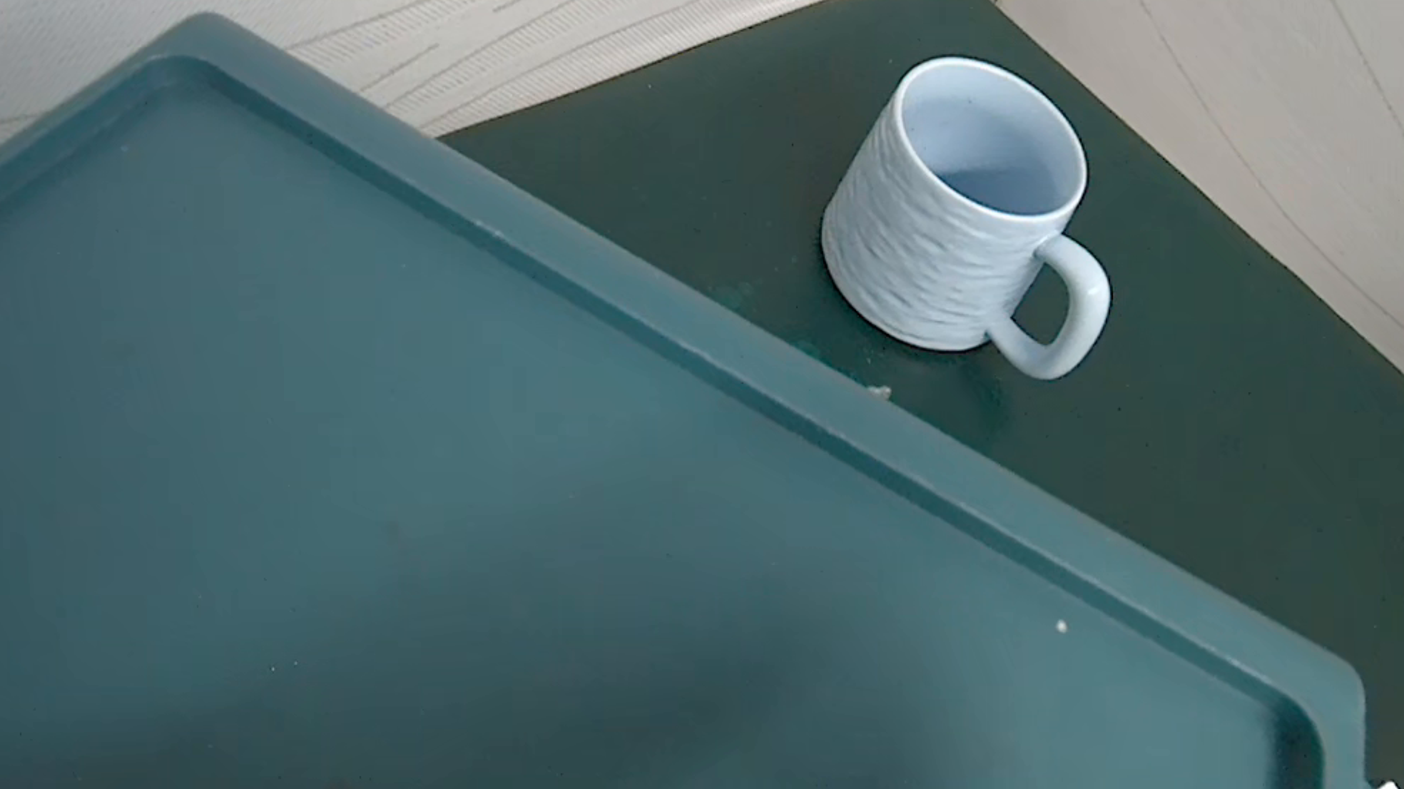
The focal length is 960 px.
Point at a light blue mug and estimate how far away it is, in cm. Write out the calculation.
Location: (966, 224)
Opposite edges: (856, 151), (1111, 294)
Apparent size = sqrt((1111 - 856)^2 + (294 - 151)^2) = 292 px
Actual size: about 11.6 cm
Distance = focal length * actual size / apparent size = 960 * 11.6 / 292 = 38.1 cm
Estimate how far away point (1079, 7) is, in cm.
61.7
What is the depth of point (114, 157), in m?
0.14
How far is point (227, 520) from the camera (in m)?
0.11
